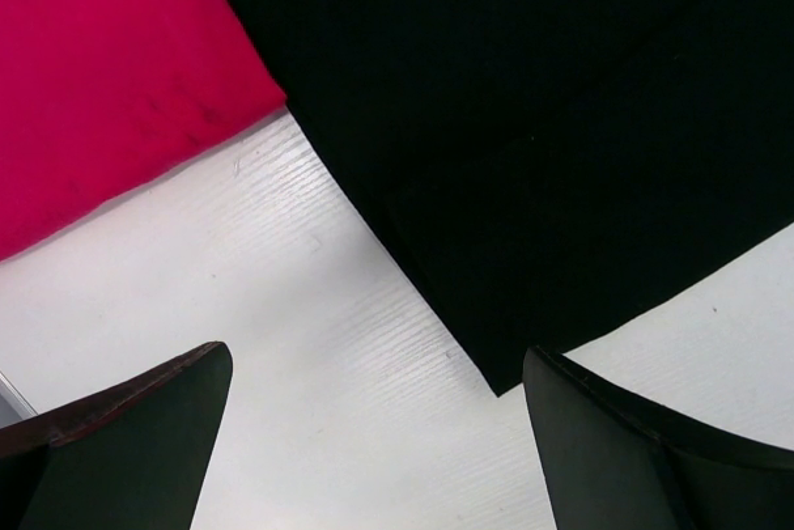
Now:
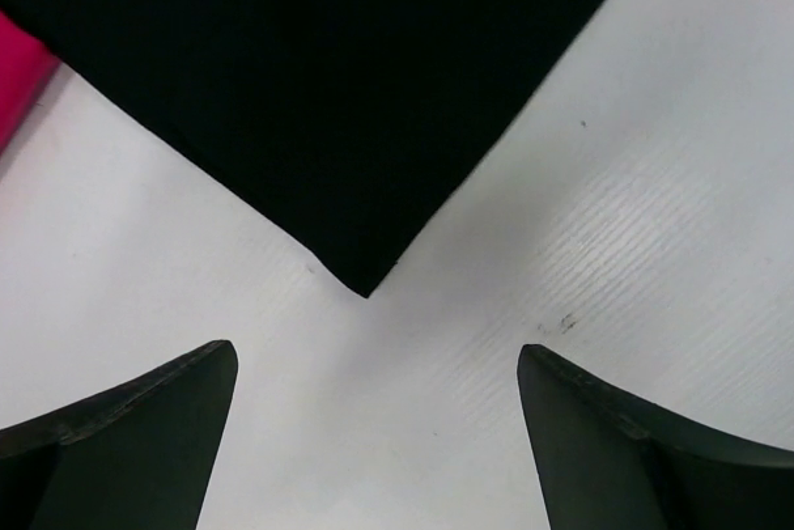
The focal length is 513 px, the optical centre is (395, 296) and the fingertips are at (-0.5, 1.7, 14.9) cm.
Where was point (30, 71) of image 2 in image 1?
[260, 115]
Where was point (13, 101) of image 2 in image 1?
[229, 134]
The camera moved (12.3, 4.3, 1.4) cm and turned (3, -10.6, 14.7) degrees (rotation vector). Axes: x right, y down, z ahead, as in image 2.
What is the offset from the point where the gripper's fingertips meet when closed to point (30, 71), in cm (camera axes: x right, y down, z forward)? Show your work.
Match in image 1: (260, 115)
Lens distortion: small
Corrected for the turn = (260, 115) rotated by (-3, 10.6, -14.7) degrees = (323, 177)
Shift in x = 323 − 30 = 293 px
Pixels from centre = 323 − 395 = -72 px
Depth = (focal length × move right − pixels from centre × move ahead) ÷ shift = (513 × 12.3 − (-72) × 1.4) ÷ 293 = (6309.9 − (-100.8)) ÷ 293 = 6410.7 ÷ 293 = 21.9 cm
Right of the camera ≈ -15.8 cm
Down from the camera ≈ -9.8 cm
Offset = (right, down, depth) − fingertips = (-15.8, -9.8, 21.9) − (-0.5, 1.7, 14.9) = (-15.3, -11.5, 7.0) cm
Would the fingertips close on that exact spot? no
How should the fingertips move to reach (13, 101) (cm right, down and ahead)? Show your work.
Match in image 1: (229, 134)
Lens distortion: small
Corrected for the turn = (229, 134) rotated by (-3, 10.6, -14.7) degrees = (300, 202)
Shift in x = 300 − 13 = 287 px
Pixels from centre = 300 − 395 = -95 px
Depth = (focal length × move right − pixels from centre × move ahead) ÷ shift = (513 × 12.3 − (-95) × 1.4) ÷ 287 = (6309.9 − (-133)) ÷ 287 = 6442.9 ÷ 287 = 22.4 cm
Right of the camera ≈ -16.9 cm
Down from the camera ≈ -8.6 cm
Offset = (right, down, depth) − fingertips = (-16.9, -8.6, 22.4) − (-0.5, 1.7, 14.9) = (-16.4, -10.3, 7.5) cm
Would the fingertips close on that exact spot? no
